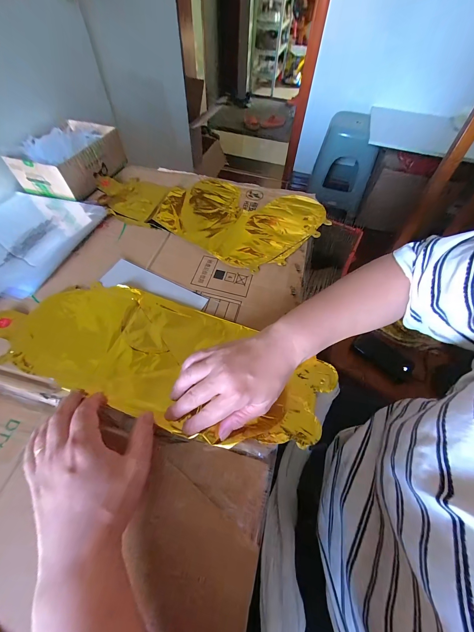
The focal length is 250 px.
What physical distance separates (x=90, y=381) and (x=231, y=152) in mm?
2609

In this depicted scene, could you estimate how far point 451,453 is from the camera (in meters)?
0.188

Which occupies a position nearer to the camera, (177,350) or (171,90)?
(177,350)

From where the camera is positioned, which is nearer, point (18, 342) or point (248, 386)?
point (248, 386)

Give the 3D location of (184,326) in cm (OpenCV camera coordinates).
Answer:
(-7.0, 1.4, 33.3)

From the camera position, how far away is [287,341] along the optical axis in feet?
0.863

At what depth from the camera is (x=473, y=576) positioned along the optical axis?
0.143 meters

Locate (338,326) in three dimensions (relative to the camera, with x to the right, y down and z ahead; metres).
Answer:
(0.116, 0.012, 0.282)

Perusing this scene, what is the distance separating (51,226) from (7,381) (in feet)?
0.890

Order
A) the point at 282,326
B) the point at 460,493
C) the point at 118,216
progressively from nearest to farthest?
the point at 460,493 < the point at 282,326 < the point at 118,216

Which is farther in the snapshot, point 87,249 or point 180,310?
point 87,249

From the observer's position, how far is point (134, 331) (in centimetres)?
32.6

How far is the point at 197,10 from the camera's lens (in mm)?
1273

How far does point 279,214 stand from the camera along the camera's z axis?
1.606 ft

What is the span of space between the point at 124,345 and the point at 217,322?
0.123m

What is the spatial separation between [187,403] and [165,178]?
492 millimetres

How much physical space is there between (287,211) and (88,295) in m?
0.390

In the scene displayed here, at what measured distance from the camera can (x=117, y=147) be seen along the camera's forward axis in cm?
51.0

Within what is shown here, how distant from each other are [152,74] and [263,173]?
46.15 inches

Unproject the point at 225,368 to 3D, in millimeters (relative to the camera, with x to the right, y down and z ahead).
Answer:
(-12, 52, 245)

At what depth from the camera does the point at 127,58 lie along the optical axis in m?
0.943

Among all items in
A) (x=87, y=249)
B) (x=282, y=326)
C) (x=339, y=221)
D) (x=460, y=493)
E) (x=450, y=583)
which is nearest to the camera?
(x=450, y=583)

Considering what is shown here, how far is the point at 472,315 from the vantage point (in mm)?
235
